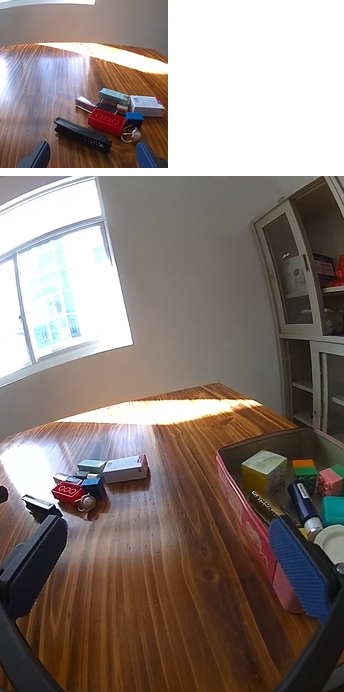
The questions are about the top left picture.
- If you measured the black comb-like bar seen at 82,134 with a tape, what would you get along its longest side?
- 9.8cm
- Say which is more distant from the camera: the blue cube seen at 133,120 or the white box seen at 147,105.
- The white box
